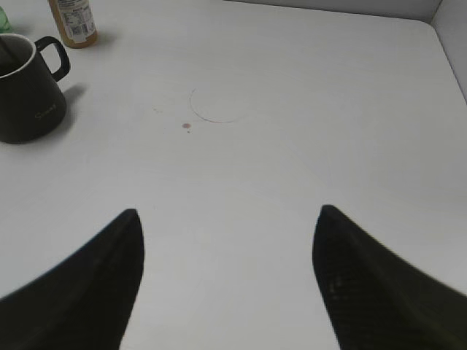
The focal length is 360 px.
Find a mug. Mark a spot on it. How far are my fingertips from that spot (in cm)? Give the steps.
Where the fingertips would meet: pixel (231, 236), depth ≈ 12.1 cm
Mug: pixel (29, 90), depth ≈ 36.8 cm
Forward = object depth − fingertip depth = 36.8 − 12.1 = 24.7 cm
Right of the fingertips ≈ -20.8 cm
Down from the fingertips ≈ -9.8 cm
Total distance = √(forward² + right² + down²) = √(24.7² + (-20.8)² + (-9.8)²) = 33.7 cm
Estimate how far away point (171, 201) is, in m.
0.367
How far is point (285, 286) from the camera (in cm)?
31.8
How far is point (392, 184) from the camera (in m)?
0.395
